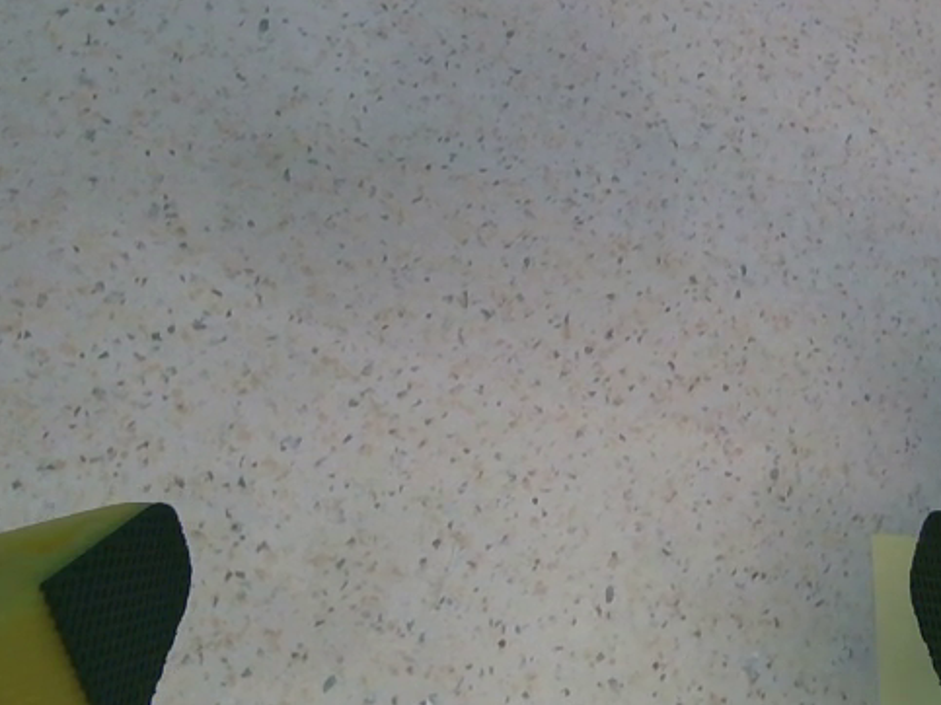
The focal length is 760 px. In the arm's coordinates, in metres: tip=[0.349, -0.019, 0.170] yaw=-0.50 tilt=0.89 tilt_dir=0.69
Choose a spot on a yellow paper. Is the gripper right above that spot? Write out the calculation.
Yellow paper: at (912, 698)
Spot straight below the gripper: (333, 533)
Error right in the picture ≈ 0.231 m
Error up in the picture ≈ -0.060 m
Picture right, in the arm's axes = (cos(yaw), sin(yaw)) = (cos(-0.50), sin(-0.50)) = (0.878, -0.479)
Picture up, in the arm's axes = (-sin(yaw), cos(yaw)) = (0.479, 0.878)
Move = error right × picture right + error up × picture up = 0.231 × (0.878, -0.479) + (-0.060) × (0.479, 0.878) = (0.174, -0.163) m
Goal = tip + move = (0.349, -0.019) + (0.174, -0.163) = (0.523, -0.182) m
Distance to move = √(0.174² + (-0.163)²) = 0.238 m
Lined up (within 0.02 m)? 0.238 ≥ 0.02, so no
